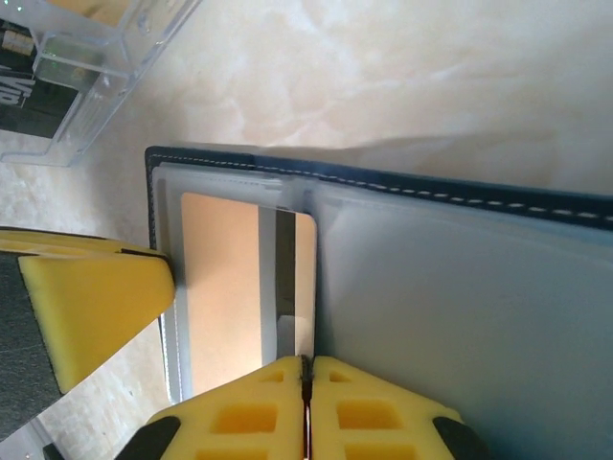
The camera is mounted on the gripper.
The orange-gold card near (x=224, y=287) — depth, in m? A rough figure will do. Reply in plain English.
Approximately 0.11 m.
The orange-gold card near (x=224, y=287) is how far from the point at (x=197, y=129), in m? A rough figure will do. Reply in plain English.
Looks like 0.05 m.
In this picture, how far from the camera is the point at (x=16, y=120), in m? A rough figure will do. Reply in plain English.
It's about 0.18 m away.
